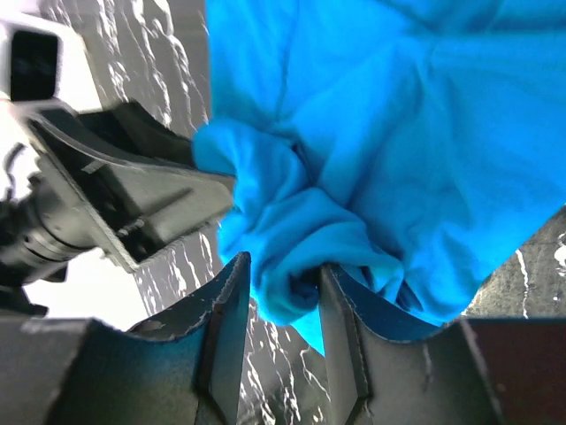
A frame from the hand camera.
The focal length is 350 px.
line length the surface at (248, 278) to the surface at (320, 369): 21 cm
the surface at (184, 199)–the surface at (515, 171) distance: 16 cm
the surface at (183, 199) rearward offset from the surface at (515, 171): 6 cm
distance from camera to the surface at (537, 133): 13 cm
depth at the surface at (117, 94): 43 cm
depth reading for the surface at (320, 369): 31 cm
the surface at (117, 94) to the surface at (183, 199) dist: 31 cm
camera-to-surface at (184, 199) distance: 20 cm
